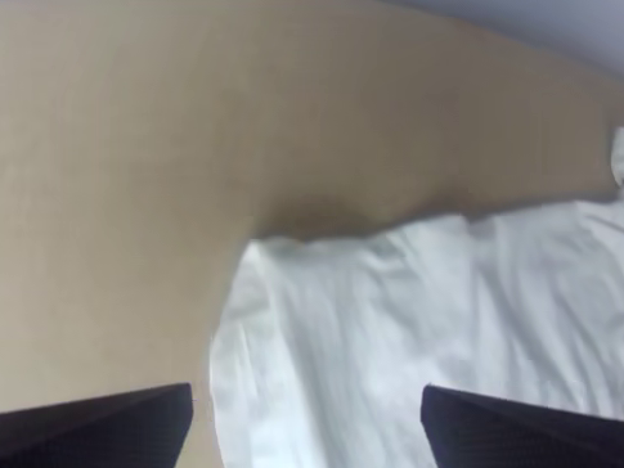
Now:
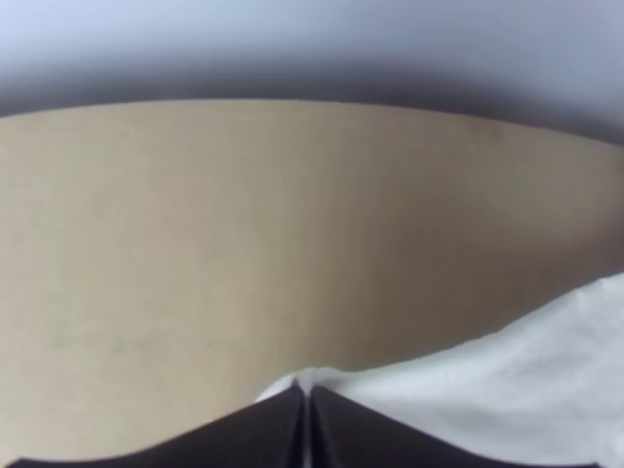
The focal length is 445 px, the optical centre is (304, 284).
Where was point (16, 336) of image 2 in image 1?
[26, 174]
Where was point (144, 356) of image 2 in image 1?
[160, 190]
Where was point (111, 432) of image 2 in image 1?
[120, 265]
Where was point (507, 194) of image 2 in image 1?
[505, 91]
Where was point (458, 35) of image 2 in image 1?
out of view
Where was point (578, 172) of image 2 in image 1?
[571, 88]
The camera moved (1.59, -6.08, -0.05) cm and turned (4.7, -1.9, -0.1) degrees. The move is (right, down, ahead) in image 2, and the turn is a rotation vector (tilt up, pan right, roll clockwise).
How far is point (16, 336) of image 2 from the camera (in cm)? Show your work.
In image 1: (26, 174)
Lens distortion: too large to triangulate
Depth by eye: about 17.8 cm
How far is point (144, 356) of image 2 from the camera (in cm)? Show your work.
In image 1: (160, 190)
Lens distortion: too large to triangulate
Depth by eye: about 19.7 cm
